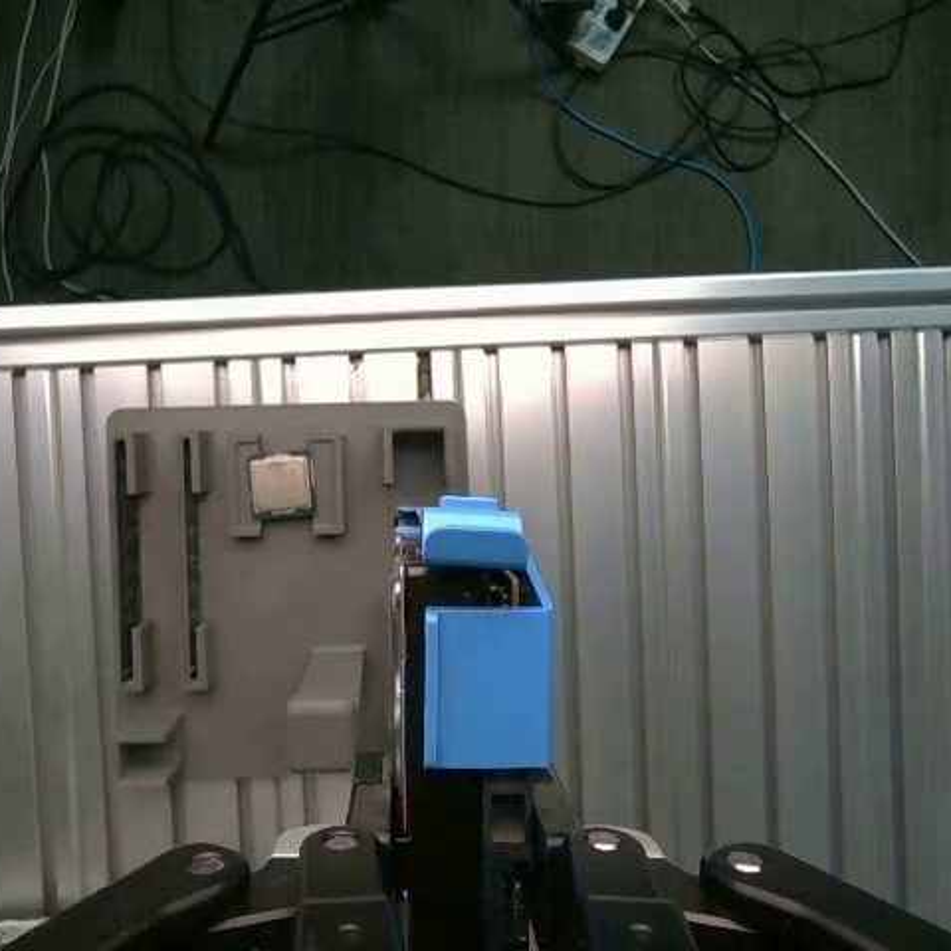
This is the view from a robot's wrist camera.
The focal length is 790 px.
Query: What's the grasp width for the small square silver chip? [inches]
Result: 1.4
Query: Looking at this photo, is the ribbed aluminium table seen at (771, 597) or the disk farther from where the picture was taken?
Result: ribbed aluminium table
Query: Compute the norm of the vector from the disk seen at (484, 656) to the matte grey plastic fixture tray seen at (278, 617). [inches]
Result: 14.0
